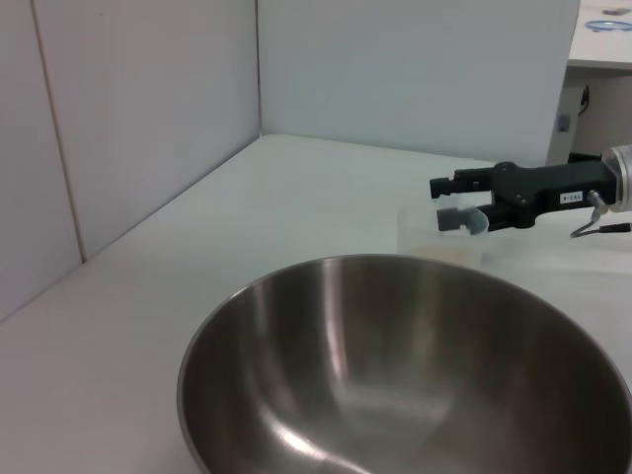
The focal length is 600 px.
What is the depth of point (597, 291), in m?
0.527
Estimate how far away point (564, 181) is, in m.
0.519
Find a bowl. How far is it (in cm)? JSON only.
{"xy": [395, 374], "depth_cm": 41.1}
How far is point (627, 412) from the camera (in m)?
0.282
